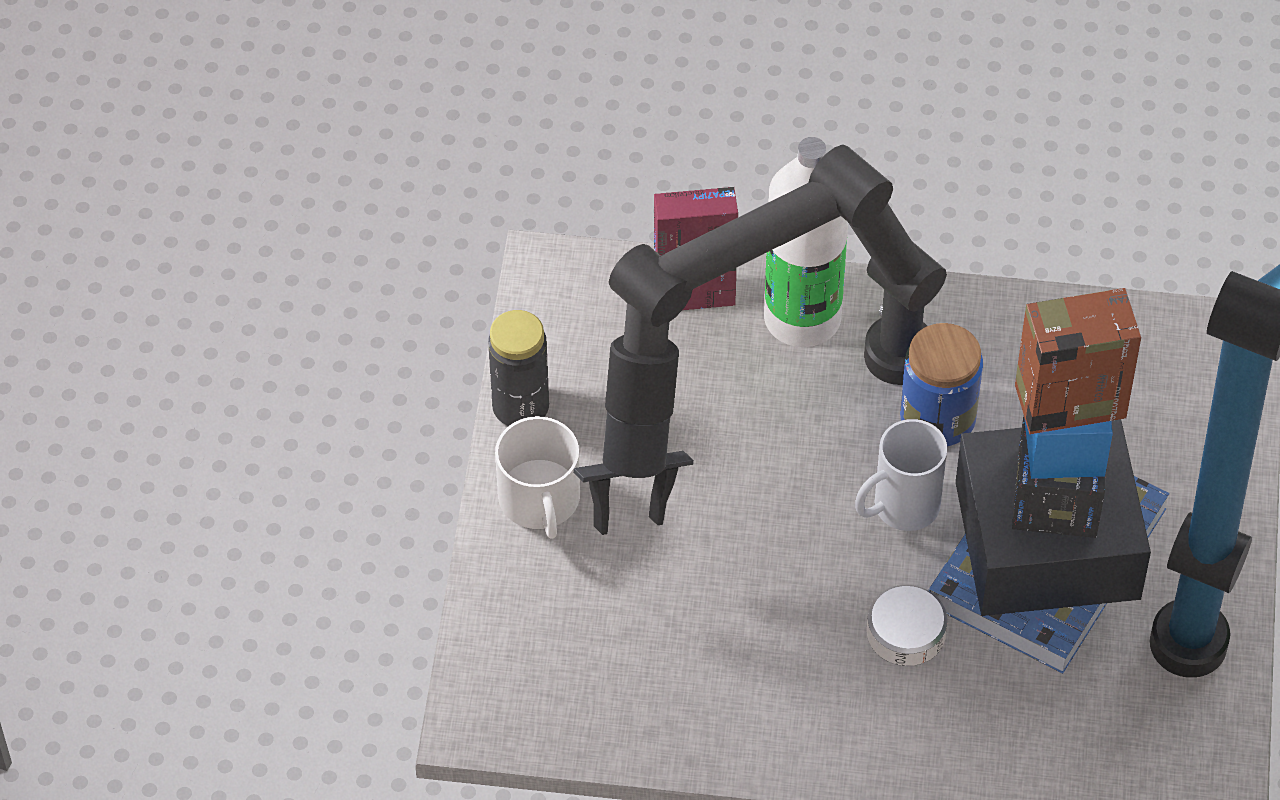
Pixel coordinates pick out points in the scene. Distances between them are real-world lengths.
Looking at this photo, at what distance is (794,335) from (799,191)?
405 mm

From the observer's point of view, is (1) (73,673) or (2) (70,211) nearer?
(1) (73,673)

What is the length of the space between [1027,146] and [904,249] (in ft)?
5.142

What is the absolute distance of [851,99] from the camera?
18.549 ft

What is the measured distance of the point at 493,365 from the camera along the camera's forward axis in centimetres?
417.9

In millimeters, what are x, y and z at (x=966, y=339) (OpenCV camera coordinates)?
(355, -66, 4170)

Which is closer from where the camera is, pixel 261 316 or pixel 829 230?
pixel 829 230

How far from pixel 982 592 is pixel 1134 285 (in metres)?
1.490

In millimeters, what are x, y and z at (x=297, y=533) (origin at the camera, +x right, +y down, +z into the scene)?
(-468, 182, 5239)

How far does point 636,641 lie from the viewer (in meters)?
4.112

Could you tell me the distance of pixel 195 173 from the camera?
5.581 m

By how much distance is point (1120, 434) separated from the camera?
410.1 cm

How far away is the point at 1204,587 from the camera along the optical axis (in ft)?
12.993

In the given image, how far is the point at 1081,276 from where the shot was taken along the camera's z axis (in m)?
5.475

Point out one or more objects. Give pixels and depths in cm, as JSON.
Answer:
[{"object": "can", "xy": [906, 625], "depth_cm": 408.2}]

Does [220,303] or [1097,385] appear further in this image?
[220,303]

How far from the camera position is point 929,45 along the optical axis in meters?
5.710

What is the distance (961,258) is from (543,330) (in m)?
1.456
